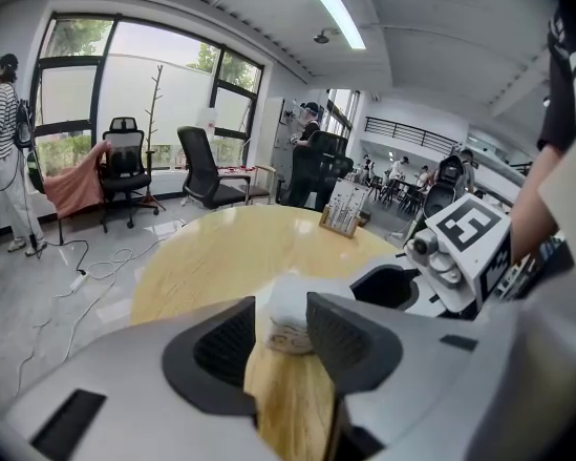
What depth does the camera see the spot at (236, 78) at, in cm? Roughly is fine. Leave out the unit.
200
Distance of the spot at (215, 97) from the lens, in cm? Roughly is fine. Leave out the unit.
192
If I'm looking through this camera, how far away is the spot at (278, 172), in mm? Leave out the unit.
2978
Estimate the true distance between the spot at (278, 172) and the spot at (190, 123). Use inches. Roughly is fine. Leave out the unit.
71
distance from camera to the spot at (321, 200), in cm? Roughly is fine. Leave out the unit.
144
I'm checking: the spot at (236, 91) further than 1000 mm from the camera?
yes
